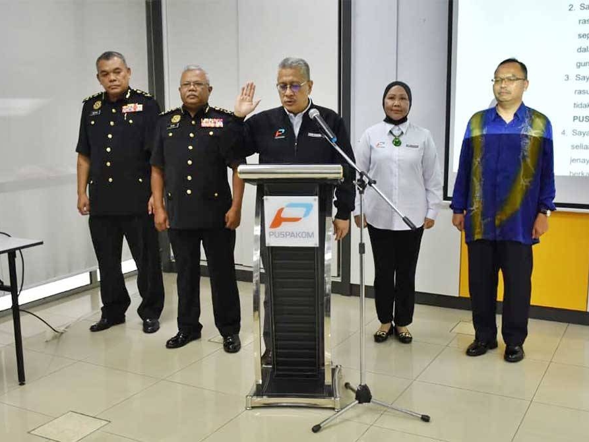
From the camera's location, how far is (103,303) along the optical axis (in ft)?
13.5

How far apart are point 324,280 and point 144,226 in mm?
1638

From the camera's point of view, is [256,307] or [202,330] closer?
[256,307]

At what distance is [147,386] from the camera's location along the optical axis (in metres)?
3.17

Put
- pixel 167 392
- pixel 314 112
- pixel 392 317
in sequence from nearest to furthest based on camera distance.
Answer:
pixel 314 112 → pixel 167 392 → pixel 392 317

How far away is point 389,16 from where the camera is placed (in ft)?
14.4

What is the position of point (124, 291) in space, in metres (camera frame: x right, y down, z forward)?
(-1.16, 0.49, 4.17)

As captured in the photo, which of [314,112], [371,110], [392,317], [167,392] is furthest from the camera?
[371,110]

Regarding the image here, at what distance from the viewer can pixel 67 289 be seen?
193 inches

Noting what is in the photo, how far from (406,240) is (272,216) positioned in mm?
1118

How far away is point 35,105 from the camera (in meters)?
4.46

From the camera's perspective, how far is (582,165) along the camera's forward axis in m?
3.92

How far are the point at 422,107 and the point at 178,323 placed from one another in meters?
2.29

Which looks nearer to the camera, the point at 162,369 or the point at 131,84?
the point at 162,369

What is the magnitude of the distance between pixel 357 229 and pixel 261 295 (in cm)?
198

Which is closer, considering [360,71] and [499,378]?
[499,378]

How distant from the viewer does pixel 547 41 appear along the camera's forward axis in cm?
394

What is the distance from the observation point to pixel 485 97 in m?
4.12

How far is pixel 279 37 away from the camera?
4.85 m

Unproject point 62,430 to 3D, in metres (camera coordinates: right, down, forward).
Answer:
(-1.04, 0.94, 2.73)

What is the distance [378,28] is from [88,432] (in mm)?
3303

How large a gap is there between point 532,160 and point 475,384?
4.00 feet

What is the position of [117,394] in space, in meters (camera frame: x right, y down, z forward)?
(-0.90, 0.88, 3.09)
